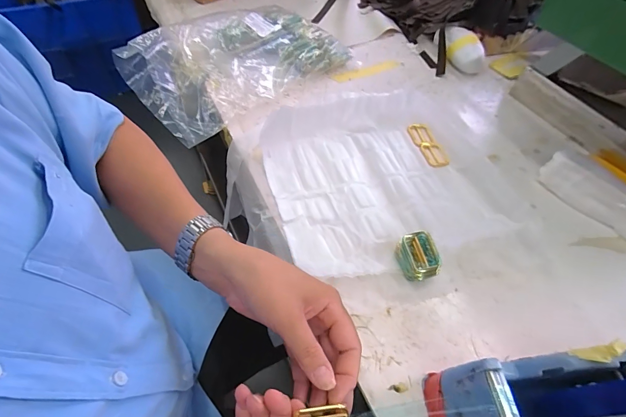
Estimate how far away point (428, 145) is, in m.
0.502
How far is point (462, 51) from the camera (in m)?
0.609
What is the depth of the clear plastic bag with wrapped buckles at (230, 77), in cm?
57.9
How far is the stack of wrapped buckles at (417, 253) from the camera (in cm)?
37.3
